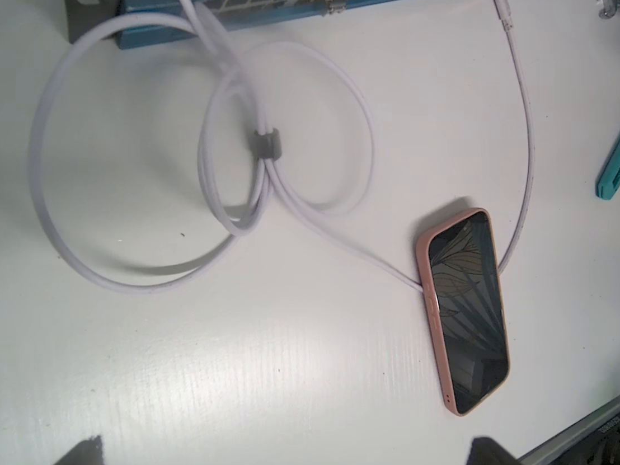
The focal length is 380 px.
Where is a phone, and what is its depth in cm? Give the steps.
Position in the image: (454, 248)
Opposite edges: (449, 220), (482, 399)
Apparent size = √((482 − 449)² + (399 − 220)²) = 182 px
True size ≈ 14.7 cm
Distance from the camera = focal length × true size ÷ apparent size = 380 × 14.7 ÷ 182 = 30.7 cm
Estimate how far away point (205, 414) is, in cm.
21.3
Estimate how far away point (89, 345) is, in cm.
18.4
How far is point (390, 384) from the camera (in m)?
0.279
